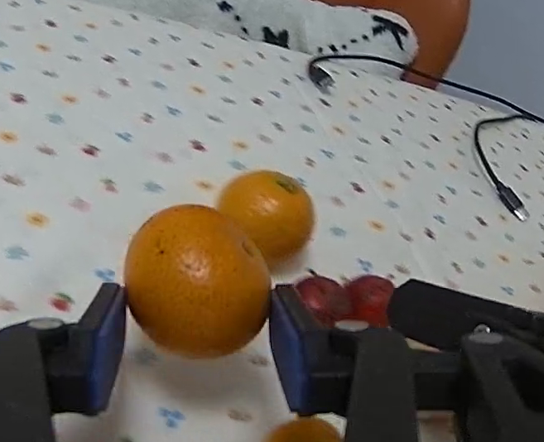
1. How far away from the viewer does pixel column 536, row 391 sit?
9.0 centimetres
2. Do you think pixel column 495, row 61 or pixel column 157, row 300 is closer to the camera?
pixel column 157, row 300
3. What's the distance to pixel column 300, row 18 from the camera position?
70.0 centimetres
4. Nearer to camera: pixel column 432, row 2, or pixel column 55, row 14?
pixel column 55, row 14
